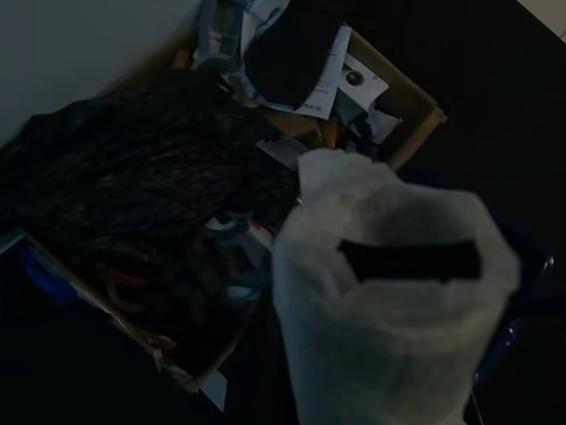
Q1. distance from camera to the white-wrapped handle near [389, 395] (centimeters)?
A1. about 9.4 centimeters

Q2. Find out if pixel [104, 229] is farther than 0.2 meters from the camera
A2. yes

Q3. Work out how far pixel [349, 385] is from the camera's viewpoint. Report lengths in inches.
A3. about 3.8 inches

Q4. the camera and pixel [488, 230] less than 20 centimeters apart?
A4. yes

